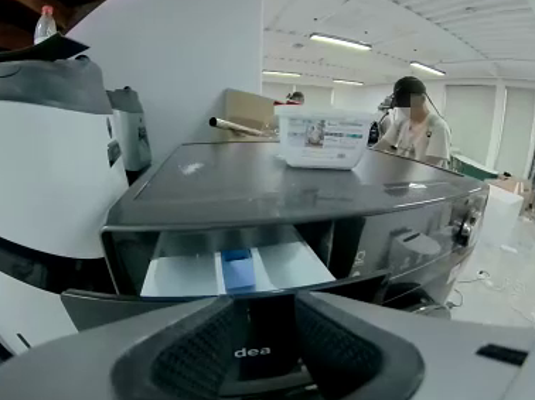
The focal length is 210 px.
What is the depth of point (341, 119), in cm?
31.3
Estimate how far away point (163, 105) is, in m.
1.33
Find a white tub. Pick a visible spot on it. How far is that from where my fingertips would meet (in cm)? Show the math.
Where the fingertips would meet: pixel (275, 286), depth ~ 11.0 cm
White tub: pixel (317, 137), depth ~ 32.7 cm
Ahead = object depth - fingertip depth = 32.7 - 11.0 = 21.7 cm
Right of the fingertips ~ 8.2 cm
Down from the fingertips ~ -13.4 cm
Straight-line distance = sqrt(ahead**2 + right**2 + down**2) = sqrt(21.7**2 + 8.2**2 + (-13.4)**2) = 26.8 cm
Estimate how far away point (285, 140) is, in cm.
33.5
